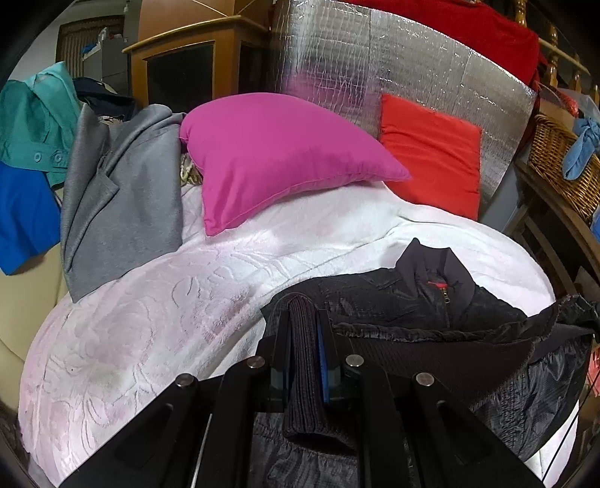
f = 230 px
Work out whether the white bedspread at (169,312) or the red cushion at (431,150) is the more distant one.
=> the red cushion
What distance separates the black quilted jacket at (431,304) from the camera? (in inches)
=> 11.8 inches
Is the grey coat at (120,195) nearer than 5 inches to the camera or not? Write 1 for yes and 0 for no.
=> 0
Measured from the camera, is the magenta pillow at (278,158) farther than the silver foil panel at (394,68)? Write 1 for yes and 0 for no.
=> 0
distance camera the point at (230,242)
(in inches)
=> 15.6 inches
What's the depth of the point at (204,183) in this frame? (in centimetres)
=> 29.6 centimetres
